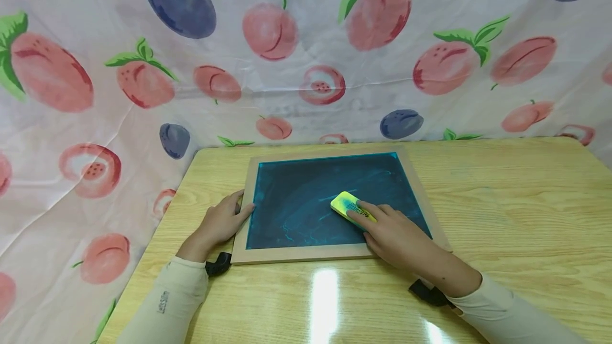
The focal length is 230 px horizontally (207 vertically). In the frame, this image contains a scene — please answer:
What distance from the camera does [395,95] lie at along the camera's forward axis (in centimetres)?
50.2

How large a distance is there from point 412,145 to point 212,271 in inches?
21.67

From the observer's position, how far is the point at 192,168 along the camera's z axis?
2.066 ft

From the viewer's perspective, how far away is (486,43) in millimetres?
387

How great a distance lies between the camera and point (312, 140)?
628mm

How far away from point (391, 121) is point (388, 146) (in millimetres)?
73

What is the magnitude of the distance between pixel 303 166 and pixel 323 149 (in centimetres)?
8.5

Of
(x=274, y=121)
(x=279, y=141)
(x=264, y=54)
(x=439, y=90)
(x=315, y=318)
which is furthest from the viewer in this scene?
(x=279, y=141)

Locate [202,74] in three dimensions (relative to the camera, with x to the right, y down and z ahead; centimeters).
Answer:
(-20.6, -22.1, 46.4)

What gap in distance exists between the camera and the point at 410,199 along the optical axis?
48.0 cm

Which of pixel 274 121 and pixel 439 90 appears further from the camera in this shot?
pixel 274 121

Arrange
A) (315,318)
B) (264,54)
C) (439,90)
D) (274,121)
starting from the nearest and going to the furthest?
1. (315,318)
2. (264,54)
3. (439,90)
4. (274,121)

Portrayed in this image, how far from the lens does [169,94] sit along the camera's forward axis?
52.0 cm

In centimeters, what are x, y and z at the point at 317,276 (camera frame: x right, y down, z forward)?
(2.2, 20.7, 41.1)

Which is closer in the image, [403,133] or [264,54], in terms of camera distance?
[264,54]

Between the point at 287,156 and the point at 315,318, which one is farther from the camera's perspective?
the point at 287,156

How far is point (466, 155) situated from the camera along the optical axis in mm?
552

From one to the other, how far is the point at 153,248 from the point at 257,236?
0.734 ft

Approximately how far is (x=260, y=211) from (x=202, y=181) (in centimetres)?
20.0

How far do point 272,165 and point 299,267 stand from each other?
0.280 meters

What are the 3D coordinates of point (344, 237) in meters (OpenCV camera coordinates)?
(0.077, 0.137, 0.441)

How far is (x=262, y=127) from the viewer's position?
1.930 feet

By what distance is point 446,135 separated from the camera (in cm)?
58.8
